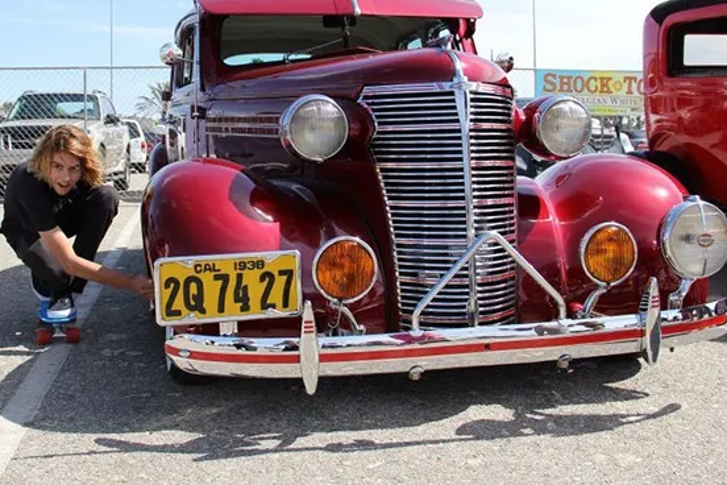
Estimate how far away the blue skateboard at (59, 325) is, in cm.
416.0
